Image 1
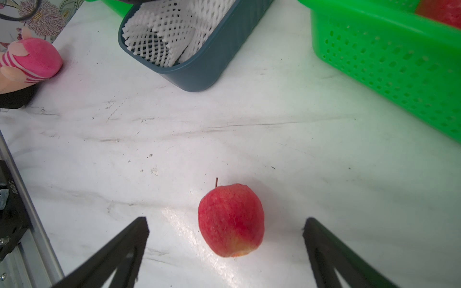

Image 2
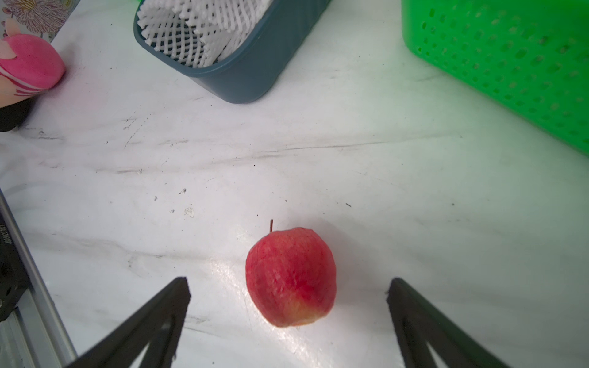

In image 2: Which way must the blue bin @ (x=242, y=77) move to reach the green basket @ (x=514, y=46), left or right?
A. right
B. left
A
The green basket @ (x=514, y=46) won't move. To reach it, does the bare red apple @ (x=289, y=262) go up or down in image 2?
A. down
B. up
B
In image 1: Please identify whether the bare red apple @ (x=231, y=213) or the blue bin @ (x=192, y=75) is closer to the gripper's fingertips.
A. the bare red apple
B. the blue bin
A
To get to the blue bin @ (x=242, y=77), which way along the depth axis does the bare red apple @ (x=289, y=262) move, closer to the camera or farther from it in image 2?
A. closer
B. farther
B
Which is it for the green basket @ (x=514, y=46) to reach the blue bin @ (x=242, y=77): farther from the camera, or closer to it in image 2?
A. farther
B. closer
A
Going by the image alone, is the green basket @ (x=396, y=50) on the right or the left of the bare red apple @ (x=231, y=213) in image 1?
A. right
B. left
A
